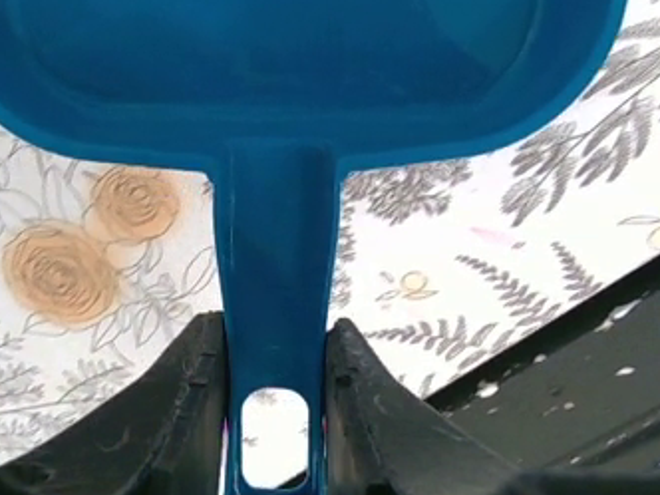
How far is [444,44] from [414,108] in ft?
0.041

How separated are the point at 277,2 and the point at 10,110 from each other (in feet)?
0.164

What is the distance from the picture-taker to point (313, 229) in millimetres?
131

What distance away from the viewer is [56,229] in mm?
246

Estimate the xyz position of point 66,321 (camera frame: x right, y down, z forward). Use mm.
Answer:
(-91, 25, 263)

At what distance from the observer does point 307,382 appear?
0.440 ft

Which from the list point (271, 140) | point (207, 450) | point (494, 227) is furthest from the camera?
point (494, 227)

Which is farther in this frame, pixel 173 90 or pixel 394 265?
pixel 394 265

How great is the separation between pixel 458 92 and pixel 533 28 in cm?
1.7

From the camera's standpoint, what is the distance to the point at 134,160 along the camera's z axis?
12.7 centimetres

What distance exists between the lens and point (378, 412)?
0.316 feet

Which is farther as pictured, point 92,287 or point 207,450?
point 92,287

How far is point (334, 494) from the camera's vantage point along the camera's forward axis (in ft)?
0.342

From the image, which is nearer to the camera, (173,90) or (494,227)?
(173,90)

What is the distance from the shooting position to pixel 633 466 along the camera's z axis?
272 mm

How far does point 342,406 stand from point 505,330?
160mm

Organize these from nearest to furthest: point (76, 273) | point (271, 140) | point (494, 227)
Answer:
1. point (271, 140)
2. point (494, 227)
3. point (76, 273)

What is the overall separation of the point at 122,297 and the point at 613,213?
15.6 centimetres

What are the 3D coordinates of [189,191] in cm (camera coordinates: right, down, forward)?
(-4.3, -1.7, 23.5)

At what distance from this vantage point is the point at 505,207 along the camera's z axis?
22.9cm

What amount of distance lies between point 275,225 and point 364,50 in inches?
1.48

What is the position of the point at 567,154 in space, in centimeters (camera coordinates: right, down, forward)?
(6.6, -2.6, 22.0)

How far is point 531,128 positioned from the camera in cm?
13.3
